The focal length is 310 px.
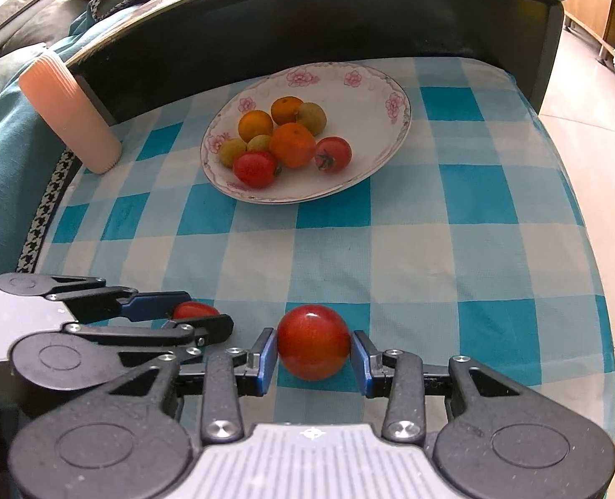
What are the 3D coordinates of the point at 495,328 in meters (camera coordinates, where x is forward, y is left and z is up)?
(0.163, -0.117, -0.048)

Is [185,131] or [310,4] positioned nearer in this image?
[310,4]

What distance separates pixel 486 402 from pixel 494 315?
0.13 meters

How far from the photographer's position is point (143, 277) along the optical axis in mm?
248

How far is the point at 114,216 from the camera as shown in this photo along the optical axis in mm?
299

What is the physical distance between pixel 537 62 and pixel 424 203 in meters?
0.28

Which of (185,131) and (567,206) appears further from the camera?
(185,131)

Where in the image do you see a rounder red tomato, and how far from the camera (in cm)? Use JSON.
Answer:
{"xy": [313, 341], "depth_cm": 13.4}

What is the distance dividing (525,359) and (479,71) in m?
0.30

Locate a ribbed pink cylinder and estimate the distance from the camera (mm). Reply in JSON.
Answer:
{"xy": [71, 113], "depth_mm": 259}

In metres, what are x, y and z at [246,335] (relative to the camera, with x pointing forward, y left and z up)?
(0.203, 0.042, -0.058)

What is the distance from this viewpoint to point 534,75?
0.26 metres

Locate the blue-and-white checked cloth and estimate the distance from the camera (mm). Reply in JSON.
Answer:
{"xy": [394, 246], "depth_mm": 207}

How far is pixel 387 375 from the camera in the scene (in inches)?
3.63

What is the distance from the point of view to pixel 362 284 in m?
0.20

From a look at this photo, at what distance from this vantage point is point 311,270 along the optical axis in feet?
0.70

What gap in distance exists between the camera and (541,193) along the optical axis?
0.636ft

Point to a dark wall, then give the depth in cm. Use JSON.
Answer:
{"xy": [311, 26], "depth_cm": 27.5}

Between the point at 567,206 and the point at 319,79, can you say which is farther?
the point at 319,79

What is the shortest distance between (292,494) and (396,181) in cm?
22.6

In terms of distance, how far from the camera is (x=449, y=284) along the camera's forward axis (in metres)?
0.18
